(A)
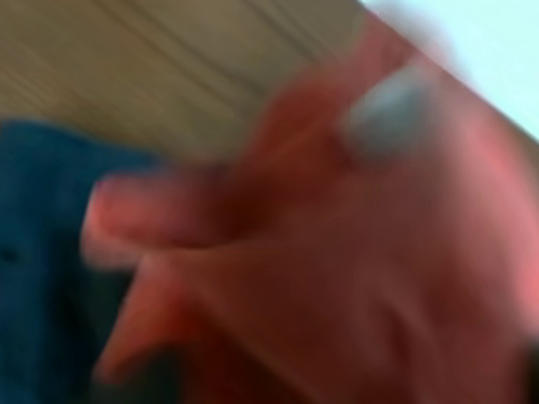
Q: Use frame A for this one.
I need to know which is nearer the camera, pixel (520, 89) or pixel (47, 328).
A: pixel (47, 328)
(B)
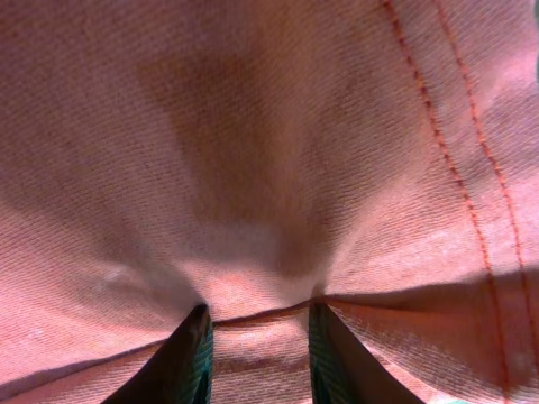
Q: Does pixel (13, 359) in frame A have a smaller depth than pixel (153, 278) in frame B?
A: no
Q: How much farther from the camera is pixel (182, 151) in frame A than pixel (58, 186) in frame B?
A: 30 cm
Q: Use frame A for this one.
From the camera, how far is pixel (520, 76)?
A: about 42 cm
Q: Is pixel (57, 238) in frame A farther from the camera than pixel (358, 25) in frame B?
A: yes
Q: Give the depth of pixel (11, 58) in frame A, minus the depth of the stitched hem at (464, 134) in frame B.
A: 30 cm
